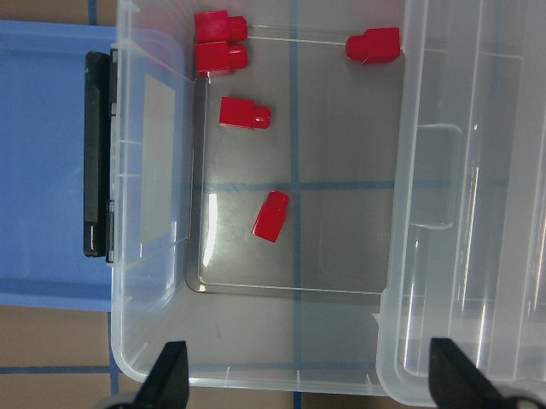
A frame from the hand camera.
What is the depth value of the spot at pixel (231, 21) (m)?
0.438 metres
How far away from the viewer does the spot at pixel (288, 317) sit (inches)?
18.0 inches
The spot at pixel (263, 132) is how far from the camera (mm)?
478 millimetres
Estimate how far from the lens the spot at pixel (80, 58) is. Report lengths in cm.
46.8 centimetres
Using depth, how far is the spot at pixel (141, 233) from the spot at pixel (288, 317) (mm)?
200 millimetres
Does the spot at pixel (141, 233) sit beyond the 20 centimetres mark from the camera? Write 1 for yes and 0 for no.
1
